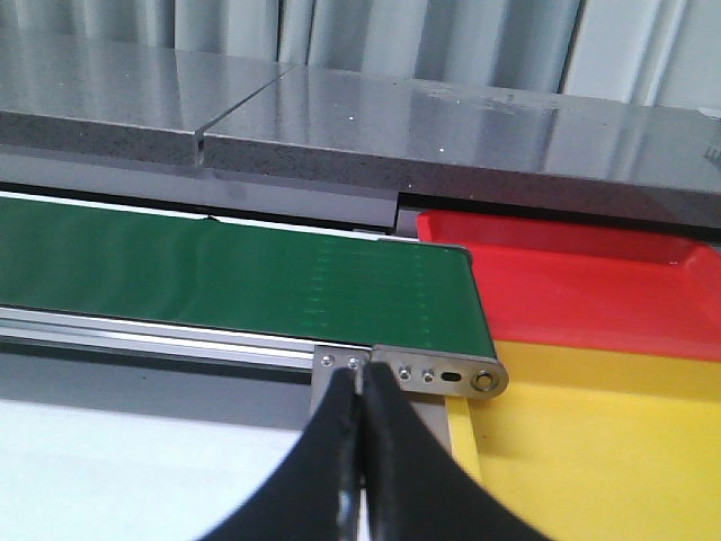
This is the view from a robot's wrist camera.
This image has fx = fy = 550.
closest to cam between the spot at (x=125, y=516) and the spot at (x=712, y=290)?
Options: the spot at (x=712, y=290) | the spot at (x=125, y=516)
the spot at (x=125, y=516)
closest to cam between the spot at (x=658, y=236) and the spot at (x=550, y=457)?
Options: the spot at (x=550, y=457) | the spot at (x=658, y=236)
the spot at (x=550, y=457)
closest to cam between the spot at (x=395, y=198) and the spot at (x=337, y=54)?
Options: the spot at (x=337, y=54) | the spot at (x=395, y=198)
the spot at (x=395, y=198)
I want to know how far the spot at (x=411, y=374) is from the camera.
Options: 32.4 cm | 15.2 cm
32.4 cm
